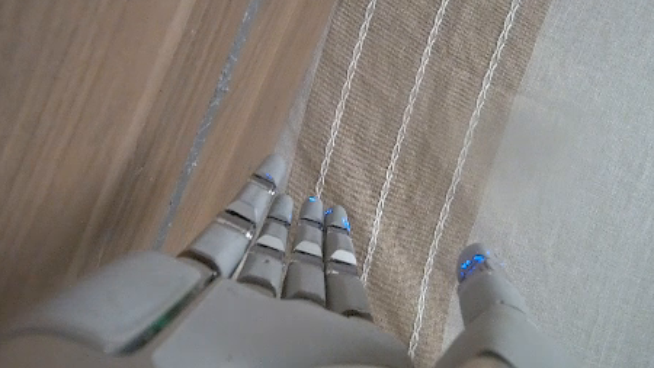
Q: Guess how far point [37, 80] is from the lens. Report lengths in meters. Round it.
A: 0.13 m
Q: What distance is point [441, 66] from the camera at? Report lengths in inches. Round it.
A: 21 in
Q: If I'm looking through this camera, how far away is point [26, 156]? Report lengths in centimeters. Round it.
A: 14 cm
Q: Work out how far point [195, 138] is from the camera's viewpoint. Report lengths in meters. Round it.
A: 0.27 m
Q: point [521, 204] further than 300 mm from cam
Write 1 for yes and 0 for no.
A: 1
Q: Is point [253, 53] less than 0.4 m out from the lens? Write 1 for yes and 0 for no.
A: 1
